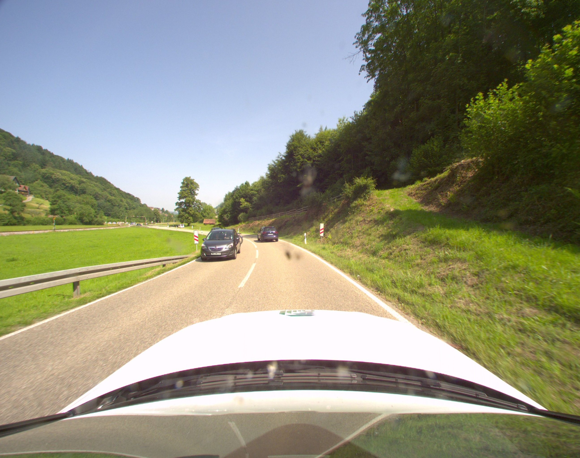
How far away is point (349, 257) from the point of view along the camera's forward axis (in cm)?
892

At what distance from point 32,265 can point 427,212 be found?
30.7 meters

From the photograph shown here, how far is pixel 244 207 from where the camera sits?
232ft

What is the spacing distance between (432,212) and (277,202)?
1984 inches

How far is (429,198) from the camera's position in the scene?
1260 cm

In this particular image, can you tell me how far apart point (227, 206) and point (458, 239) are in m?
75.3

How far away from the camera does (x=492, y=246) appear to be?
4.68 metres

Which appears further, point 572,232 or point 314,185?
point 314,185

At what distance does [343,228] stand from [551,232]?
952cm

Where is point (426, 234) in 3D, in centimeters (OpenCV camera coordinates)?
(405, 19, 662)

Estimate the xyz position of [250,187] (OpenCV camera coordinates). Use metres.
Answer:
(-14.61, -13.28, 72.48)

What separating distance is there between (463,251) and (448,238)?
0.75m

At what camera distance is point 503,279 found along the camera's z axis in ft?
12.3

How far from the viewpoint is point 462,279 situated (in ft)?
13.9

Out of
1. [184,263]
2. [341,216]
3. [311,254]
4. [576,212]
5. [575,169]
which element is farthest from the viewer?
[341,216]

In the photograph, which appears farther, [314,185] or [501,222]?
[314,185]

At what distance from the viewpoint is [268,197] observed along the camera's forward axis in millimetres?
64023

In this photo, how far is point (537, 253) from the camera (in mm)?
4146

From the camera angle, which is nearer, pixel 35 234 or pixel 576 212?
pixel 576 212

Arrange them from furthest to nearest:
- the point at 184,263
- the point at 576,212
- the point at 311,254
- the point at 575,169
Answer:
1. the point at 311,254
2. the point at 184,263
3. the point at 575,169
4. the point at 576,212

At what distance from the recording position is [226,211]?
75.4m

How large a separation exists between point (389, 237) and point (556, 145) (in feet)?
16.6

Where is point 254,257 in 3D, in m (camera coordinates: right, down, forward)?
(-2.17, 1.60, 11.77)
